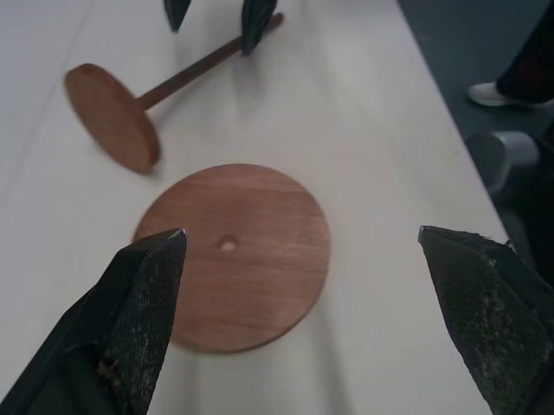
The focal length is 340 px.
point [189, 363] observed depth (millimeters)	208
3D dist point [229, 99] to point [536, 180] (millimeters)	359
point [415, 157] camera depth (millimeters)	279
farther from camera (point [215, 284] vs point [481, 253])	point [215, 284]
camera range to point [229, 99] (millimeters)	328
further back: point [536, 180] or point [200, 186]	point [536, 180]
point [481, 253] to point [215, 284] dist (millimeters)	177
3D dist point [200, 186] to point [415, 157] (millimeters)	175
